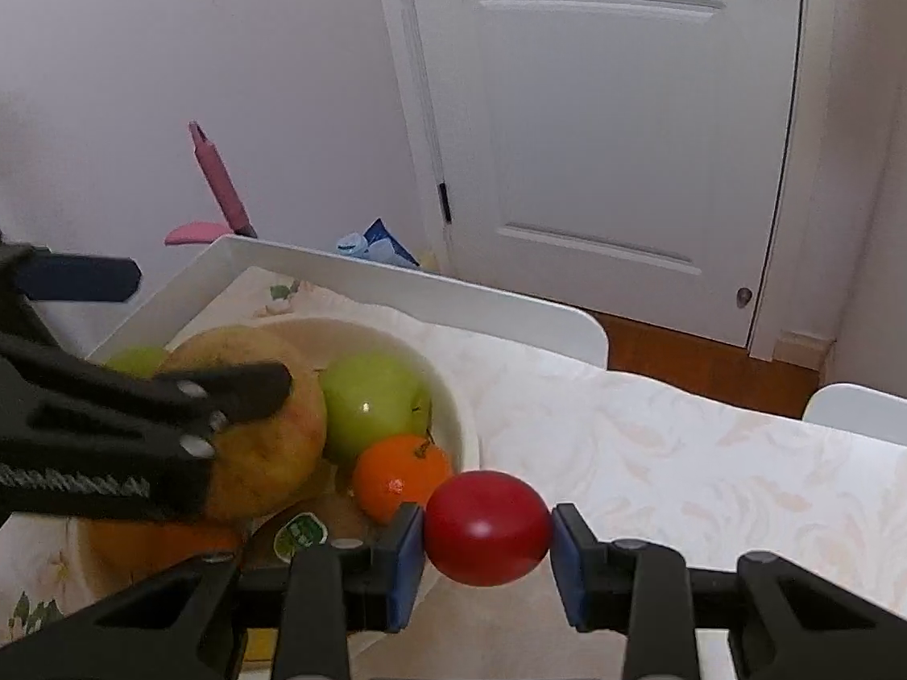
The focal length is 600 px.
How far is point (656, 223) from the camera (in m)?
1.204
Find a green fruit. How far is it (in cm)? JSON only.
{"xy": [375, 398], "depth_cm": 24.4}
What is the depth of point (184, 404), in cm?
13.3
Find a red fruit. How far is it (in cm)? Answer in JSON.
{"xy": [486, 525], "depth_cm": 12.9}
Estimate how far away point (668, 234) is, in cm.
121.1
